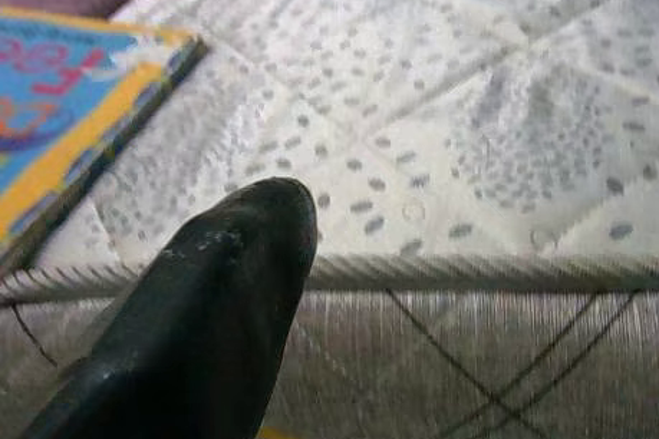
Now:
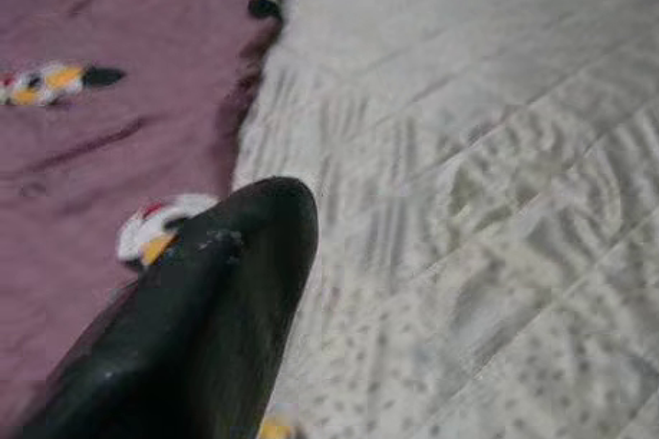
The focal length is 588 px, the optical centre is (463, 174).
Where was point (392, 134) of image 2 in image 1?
out of view
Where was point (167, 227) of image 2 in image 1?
out of view
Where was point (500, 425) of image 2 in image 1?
[430, 23]
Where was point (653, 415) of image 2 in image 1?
[622, 4]
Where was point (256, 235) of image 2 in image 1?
on the gripper
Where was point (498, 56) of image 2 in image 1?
out of view
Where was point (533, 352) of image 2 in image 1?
out of view
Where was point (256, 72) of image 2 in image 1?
out of view
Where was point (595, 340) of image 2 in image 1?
out of view
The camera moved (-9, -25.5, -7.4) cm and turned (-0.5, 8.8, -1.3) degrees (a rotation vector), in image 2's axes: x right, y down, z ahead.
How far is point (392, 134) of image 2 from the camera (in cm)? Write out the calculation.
Same point in image 1: out of view, so can't triangulate
Estimated depth ≈ 62.6 cm
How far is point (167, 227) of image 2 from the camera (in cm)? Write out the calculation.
Same point in image 1: out of view, so can't triangulate
Estimated depth ≈ 50.1 cm
